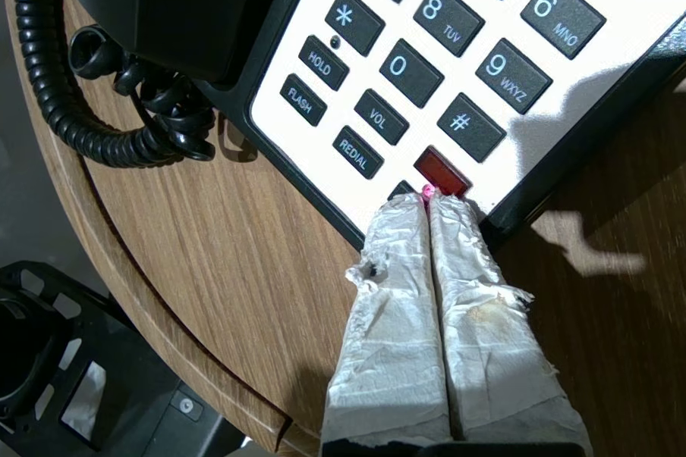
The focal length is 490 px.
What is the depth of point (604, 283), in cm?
14.9
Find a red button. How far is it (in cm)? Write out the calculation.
Location: (442, 170)
Endpoints: (421, 155), (461, 194)
Size in the image = √((461 - 421)² + (194 - 155)²) = 56 px
True size ≈ 1.4 cm
Depth = focal length × true size / size in the image = 490 × 1.4 / 56 = 12.2 cm
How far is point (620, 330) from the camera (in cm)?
15.0
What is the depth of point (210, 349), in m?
0.221
